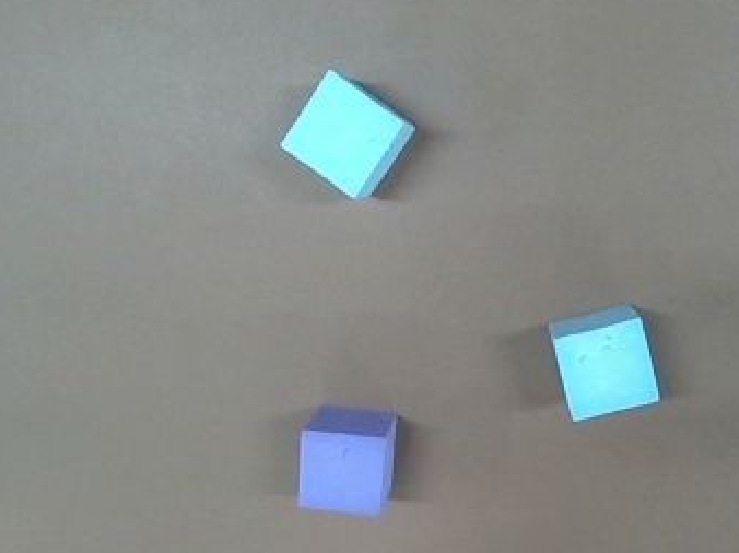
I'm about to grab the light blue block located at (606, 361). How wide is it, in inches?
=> 2.5 inches
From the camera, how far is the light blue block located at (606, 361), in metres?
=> 0.570 metres
